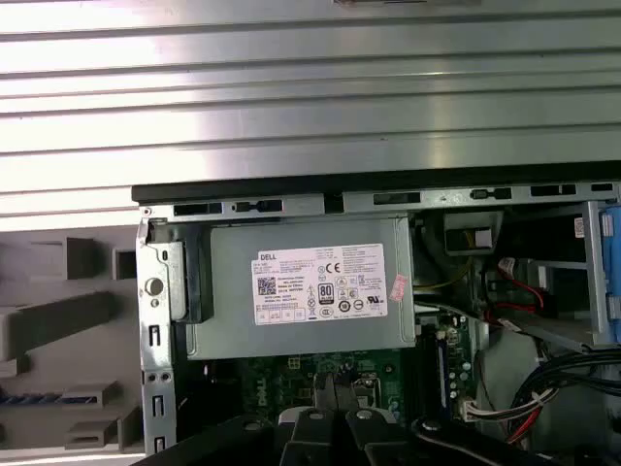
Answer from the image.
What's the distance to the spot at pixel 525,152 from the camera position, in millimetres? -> Depth: 389 millimetres.
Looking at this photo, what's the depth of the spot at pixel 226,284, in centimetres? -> Looks like 22.3 centimetres.
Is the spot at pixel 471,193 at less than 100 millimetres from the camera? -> No
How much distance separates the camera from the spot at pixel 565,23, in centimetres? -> 39.4 centimetres or so.
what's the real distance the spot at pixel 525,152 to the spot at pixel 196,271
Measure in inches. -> I'd say 13.7 inches.
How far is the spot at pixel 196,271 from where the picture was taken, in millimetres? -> Roughly 215 millimetres.
